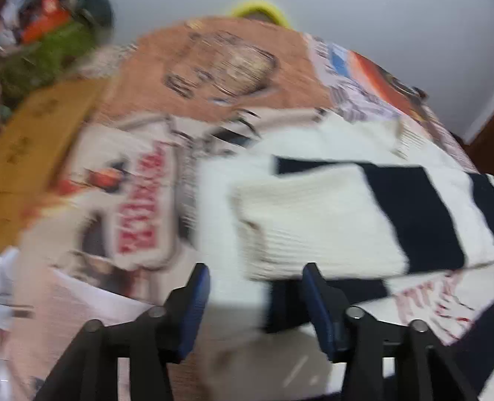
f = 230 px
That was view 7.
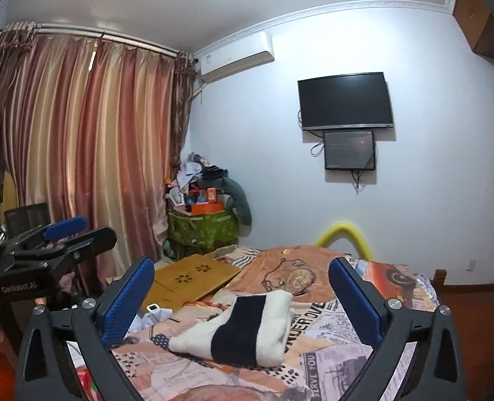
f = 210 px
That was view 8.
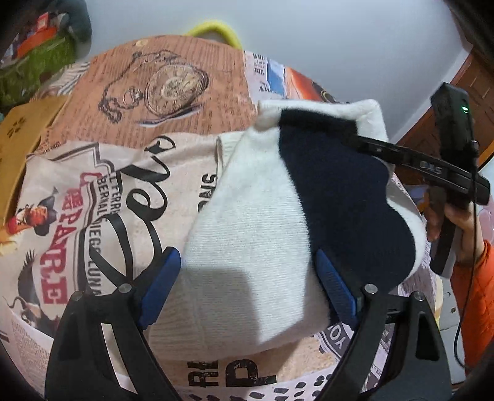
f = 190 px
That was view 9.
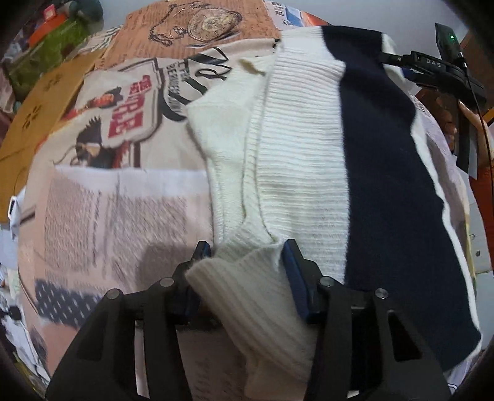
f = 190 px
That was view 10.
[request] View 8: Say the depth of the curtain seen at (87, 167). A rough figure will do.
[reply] It's about 52 in away.
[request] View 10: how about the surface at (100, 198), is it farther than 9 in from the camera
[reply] No
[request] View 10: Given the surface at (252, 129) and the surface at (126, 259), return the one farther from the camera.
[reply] The surface at (252, 129) is more distant.
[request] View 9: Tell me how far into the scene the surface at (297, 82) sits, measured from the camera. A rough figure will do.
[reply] 17 in from the camera.
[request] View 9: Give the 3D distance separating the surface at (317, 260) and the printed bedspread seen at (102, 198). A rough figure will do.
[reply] Roughly 9 in in a straight line.
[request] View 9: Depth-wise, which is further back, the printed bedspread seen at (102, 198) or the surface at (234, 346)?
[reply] The printed bedspread seen at (102, 198) is further.
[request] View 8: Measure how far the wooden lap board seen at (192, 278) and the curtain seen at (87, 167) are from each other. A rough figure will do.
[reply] My estimate is 51 in.
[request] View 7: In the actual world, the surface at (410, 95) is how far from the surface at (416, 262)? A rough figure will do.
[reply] About 21 in.
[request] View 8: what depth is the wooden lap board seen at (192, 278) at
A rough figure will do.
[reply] Approximately 35 in.
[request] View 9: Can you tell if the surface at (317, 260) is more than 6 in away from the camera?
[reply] No
